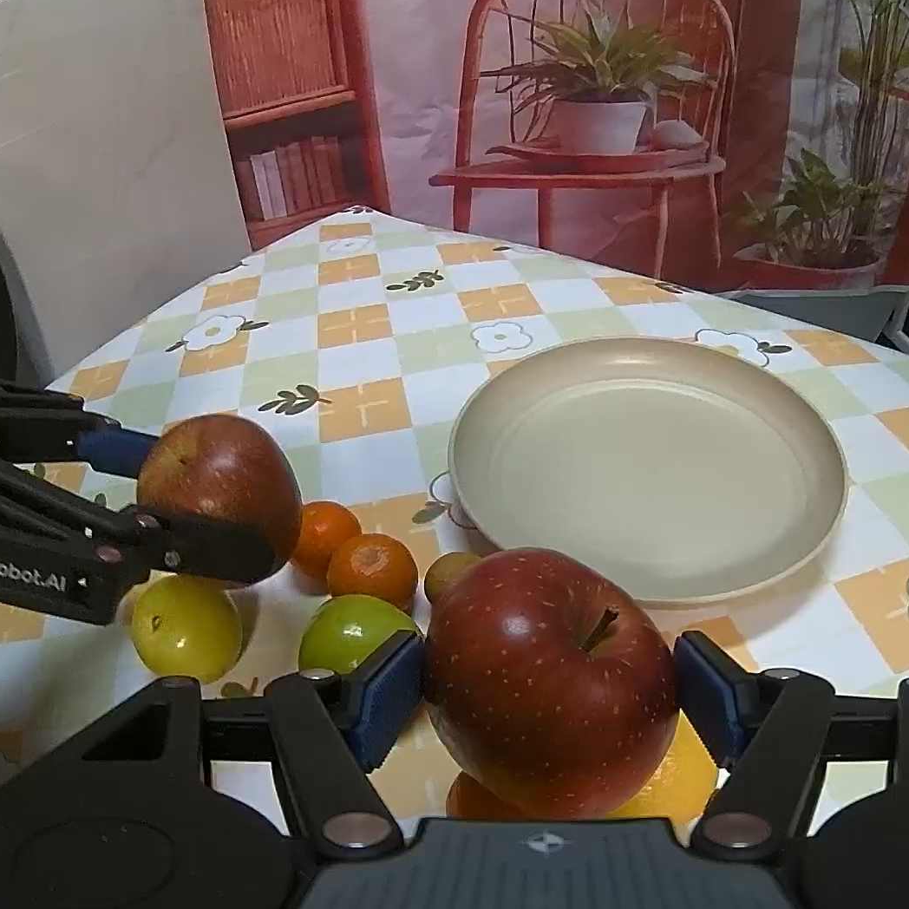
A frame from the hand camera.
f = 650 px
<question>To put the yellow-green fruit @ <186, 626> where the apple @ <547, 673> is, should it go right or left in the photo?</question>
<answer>right</answer>
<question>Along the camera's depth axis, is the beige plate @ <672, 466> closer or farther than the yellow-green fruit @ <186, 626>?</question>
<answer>farther</answer>
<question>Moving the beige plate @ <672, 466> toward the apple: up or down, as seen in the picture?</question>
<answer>down</answer>
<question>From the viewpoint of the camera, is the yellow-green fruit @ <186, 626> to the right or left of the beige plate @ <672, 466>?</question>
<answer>left</answer>
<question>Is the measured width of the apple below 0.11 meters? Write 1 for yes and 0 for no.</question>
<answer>1</answer>
